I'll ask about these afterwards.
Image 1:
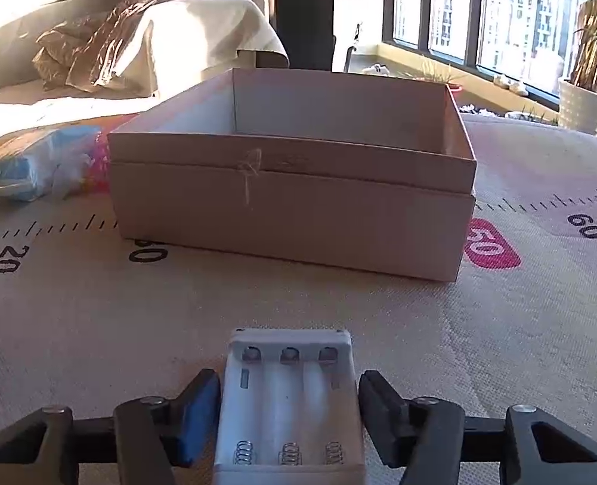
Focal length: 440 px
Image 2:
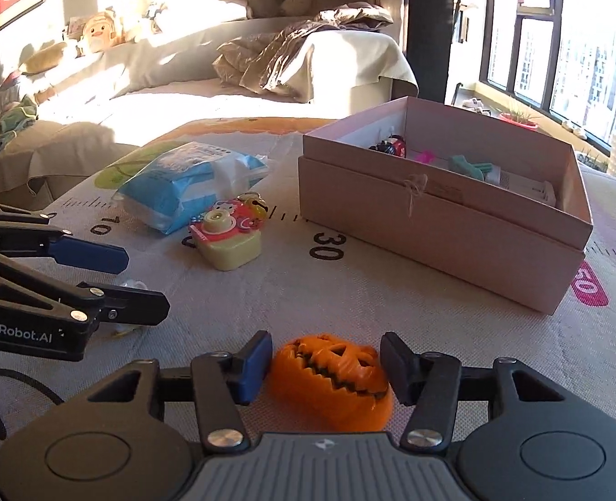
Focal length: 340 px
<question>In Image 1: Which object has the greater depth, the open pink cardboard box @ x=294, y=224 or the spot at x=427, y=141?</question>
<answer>the spot at x=427, y=141</answer>
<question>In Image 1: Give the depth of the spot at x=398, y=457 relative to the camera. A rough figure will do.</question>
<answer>roughly 9 cm</answer>
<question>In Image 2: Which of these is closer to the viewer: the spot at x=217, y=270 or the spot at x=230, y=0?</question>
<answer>the spot at x=217, y=270</answer>
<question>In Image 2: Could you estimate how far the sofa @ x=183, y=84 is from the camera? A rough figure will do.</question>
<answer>roughly 126 cm</answer>
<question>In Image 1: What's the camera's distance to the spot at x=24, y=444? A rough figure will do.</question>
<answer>roughly 7 cm</answer>
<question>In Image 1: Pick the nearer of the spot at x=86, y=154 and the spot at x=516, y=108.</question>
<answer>the spot at x=86, y=154</answer>
